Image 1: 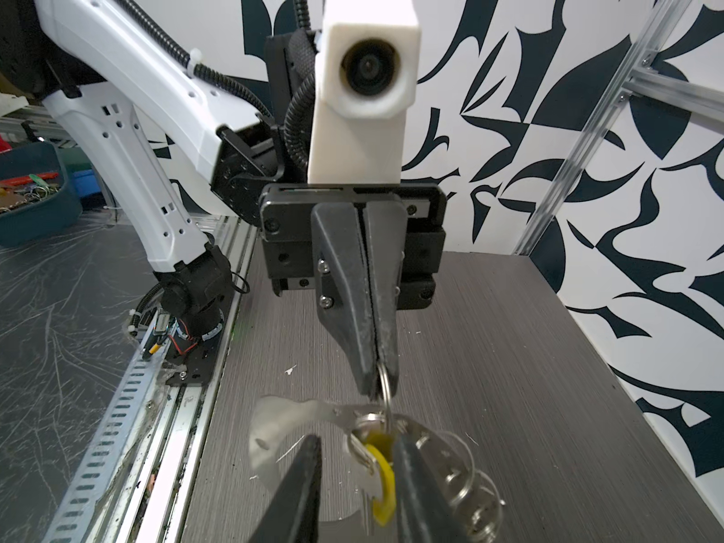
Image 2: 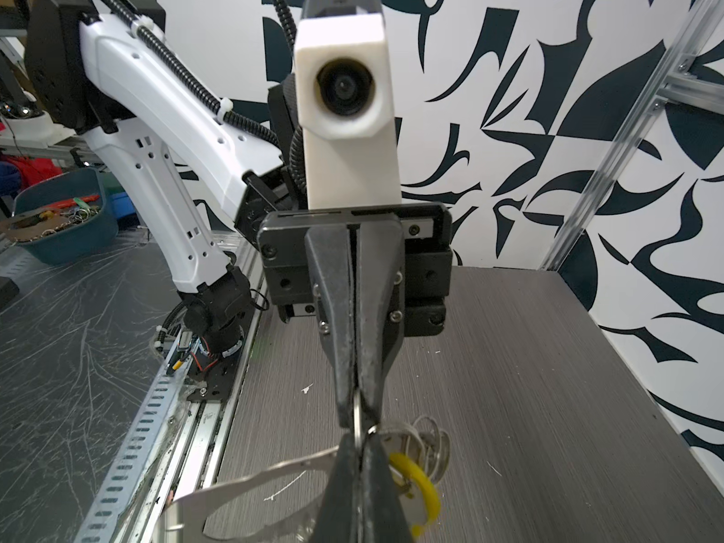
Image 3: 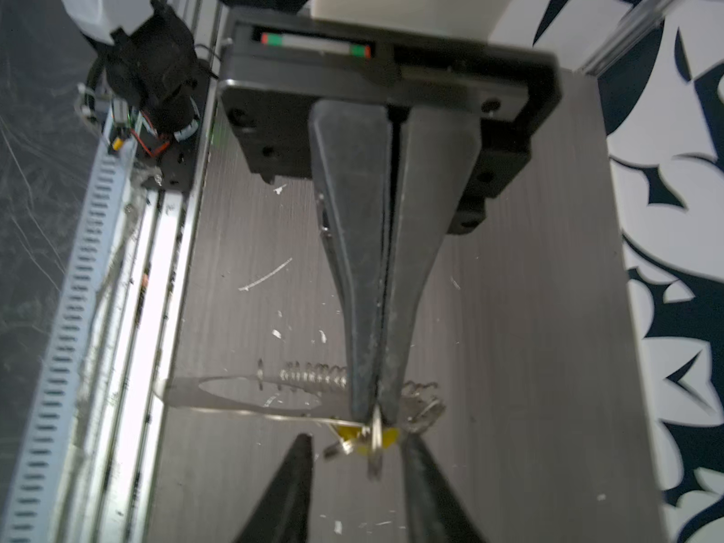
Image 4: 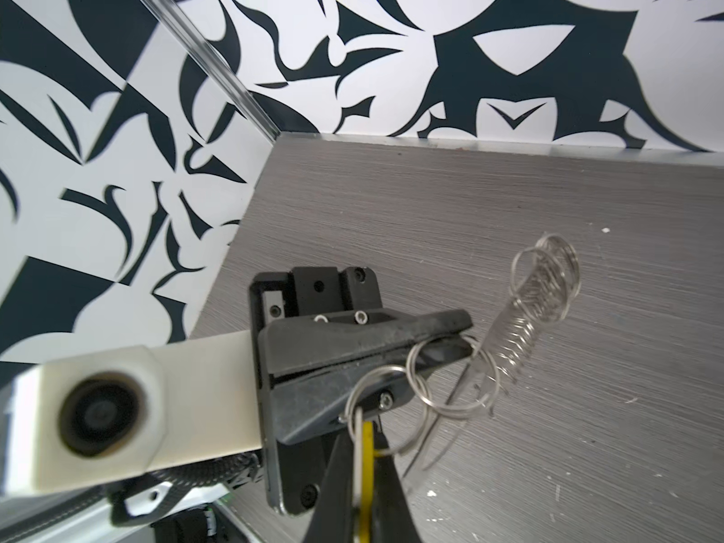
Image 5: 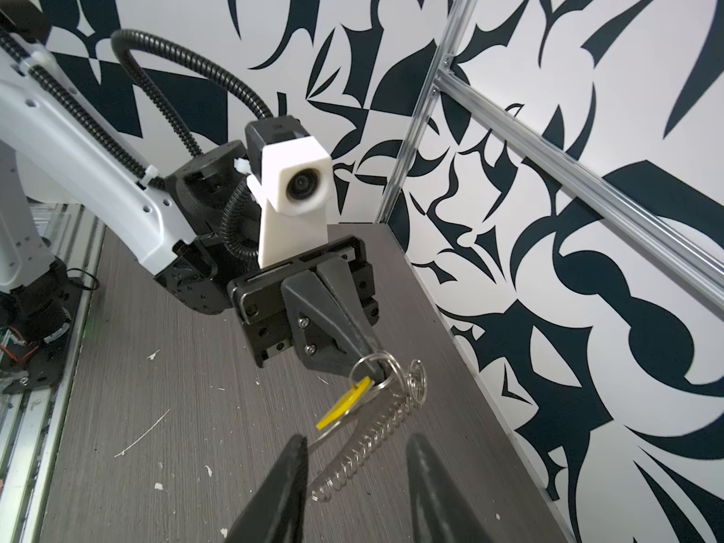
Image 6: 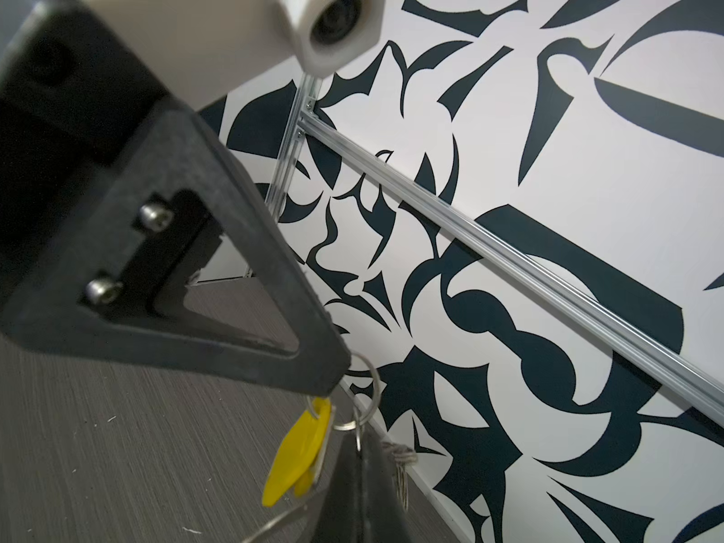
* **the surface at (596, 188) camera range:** 390 mm
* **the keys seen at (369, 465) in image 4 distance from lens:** 75 mm
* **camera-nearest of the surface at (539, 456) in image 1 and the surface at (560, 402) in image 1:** The surface at (539, 456) in image 1
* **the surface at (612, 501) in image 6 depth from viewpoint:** 411 mm
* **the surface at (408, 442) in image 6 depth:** 608 mm
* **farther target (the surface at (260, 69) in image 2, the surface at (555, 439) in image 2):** The surface at (260, 69) in image 2
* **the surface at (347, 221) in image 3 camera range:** 79 mm
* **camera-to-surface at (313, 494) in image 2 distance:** 381 mm
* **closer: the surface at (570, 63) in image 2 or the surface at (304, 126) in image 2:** The surface at (304, 126) in image 2
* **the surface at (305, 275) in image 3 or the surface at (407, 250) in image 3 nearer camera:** The surface at (407, 250) in image 3
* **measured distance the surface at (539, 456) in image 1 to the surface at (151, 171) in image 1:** 633 mm
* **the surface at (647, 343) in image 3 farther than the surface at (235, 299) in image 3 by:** 135 mm
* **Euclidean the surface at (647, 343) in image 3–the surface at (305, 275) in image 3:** 596 mm
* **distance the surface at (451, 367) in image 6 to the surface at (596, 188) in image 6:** 333 mm
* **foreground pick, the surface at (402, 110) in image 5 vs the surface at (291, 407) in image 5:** The surface at (291, 407) in image 5
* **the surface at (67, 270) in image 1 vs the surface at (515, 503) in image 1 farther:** The surface at (67, 270) in image 1
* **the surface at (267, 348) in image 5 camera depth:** 212 mm
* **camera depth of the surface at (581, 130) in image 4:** 479 mm
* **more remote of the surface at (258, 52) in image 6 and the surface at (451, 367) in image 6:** The surface at (451, 367) in image 6
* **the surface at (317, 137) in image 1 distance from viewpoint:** 149 mm
